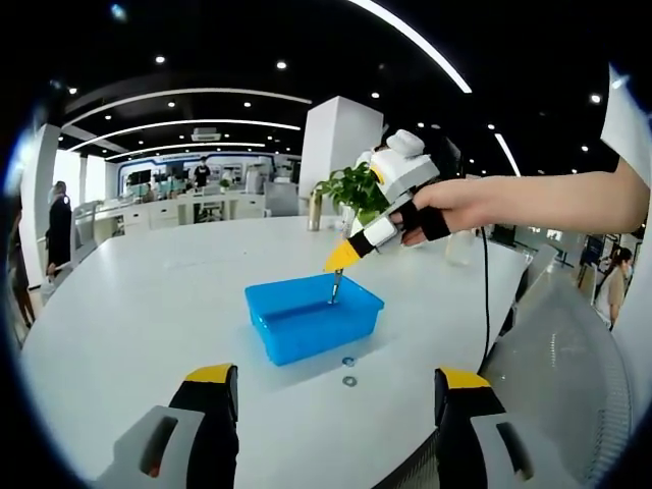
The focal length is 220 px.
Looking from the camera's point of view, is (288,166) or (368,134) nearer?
(368,134)

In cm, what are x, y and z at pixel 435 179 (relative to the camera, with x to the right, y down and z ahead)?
(11.9, -10.5, 23.3)

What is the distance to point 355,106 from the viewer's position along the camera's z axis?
256.1cm

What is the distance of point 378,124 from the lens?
2867 mm

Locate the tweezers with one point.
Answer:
(335,288)

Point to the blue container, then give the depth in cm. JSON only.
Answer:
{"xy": [311, 317], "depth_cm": 33.2}

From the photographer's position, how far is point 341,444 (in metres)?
0.145

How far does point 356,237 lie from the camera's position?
24.4cm

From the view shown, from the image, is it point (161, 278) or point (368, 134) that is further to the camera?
point (368, 134)

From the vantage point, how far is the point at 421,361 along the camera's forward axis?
25.8 centimetres

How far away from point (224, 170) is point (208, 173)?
1.354 feet

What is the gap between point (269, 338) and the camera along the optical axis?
8.39 inches

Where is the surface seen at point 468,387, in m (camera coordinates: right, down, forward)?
(0.062, 0.059, 0.077)

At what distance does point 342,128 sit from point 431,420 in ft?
10.646

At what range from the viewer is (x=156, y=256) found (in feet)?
1.578

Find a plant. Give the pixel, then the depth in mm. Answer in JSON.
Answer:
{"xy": [357, 187], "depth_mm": 736}

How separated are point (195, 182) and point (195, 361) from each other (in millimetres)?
5193

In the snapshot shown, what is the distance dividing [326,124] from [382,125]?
92.9cm

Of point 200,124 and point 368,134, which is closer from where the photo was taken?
point 368,134

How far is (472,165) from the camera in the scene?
407.7cm
